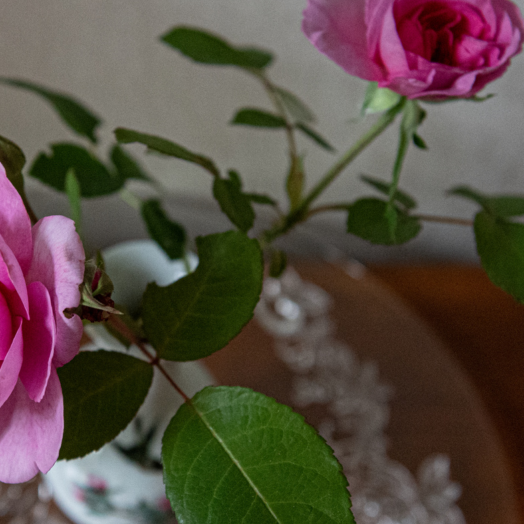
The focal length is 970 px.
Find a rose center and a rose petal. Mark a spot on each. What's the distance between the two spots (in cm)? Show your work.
Rose center: pixel (446, 33), depth ≈ 27.7 cm
Rose petal: pixel (59, 278), depth ≈ 23.4 cm
Gap in the image plane ≈ 12.6 cm
Depth gap = 27.7 - 23.4 = 4.3 cm
Total distance = √(gap in the image plane² + depth gap²) = √(12.6² + 4.3²) = 13.3 cm
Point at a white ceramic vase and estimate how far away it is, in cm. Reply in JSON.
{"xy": [137, 448], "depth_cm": 34.5}
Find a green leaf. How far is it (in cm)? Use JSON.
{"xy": [260, 496], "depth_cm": 25.6}
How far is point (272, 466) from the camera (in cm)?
25.7
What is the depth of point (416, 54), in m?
0.269
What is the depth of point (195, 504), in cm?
25.9
